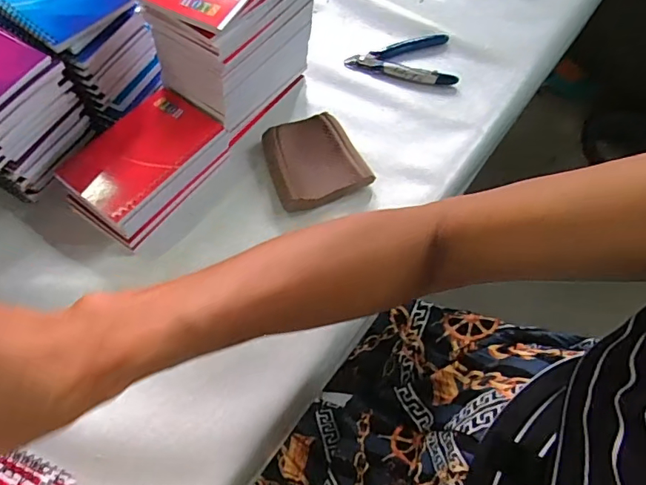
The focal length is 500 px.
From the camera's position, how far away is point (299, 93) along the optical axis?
1.730 feet

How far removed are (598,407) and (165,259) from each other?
32.6 cm

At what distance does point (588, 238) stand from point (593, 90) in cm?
161.8

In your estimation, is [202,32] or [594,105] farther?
[594,105]

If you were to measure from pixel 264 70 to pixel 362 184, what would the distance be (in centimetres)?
14.2

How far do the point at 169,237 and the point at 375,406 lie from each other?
0.302m

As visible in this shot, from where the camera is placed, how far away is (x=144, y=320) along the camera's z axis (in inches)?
8.57

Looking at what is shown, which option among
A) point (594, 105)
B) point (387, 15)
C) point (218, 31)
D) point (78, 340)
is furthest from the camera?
point (594, 105)

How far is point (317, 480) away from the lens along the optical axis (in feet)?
1.663

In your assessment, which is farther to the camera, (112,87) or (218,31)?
(112,87)

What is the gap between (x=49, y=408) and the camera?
17.5 centimetres

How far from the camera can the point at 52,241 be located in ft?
1.383

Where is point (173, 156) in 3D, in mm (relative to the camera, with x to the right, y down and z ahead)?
(-131, -75, 427)

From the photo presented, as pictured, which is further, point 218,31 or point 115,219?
point 115,219

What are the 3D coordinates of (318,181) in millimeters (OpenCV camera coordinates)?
(-4, -56, 450)

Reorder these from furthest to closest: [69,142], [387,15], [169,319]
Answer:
[387,15], [69,142], [169,319]

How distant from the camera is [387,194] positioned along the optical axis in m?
0.472

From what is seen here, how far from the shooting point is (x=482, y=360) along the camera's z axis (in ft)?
1.708

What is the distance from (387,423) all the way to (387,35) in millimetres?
434

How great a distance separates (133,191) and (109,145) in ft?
0.167

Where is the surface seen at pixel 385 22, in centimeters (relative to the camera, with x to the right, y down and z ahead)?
(7.3, -25.8, 58.9)

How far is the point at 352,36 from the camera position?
57.1 cm

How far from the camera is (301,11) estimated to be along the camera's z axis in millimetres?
456
